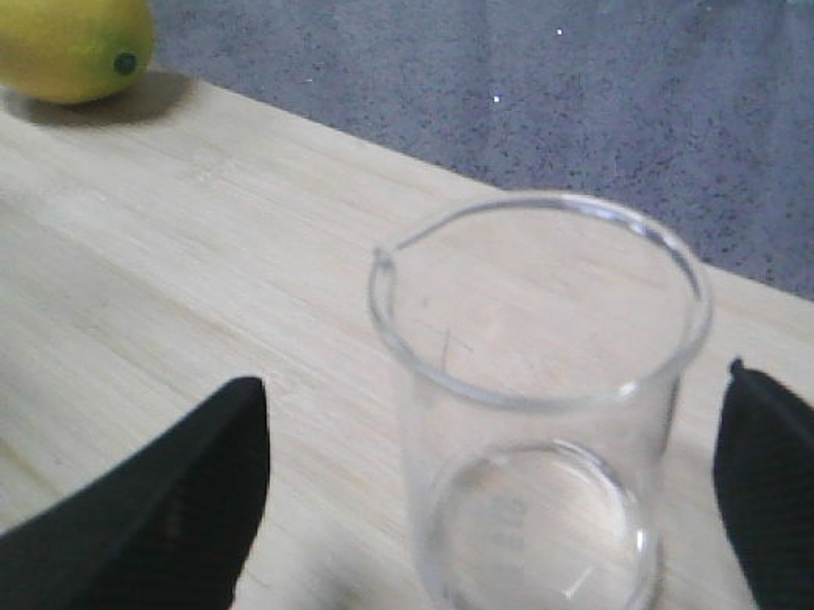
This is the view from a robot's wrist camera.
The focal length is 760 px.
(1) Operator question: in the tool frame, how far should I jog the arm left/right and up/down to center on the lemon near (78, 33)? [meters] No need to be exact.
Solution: 0.14m left, 0.04m up
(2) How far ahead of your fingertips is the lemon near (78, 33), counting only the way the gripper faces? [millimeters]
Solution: About 172mm
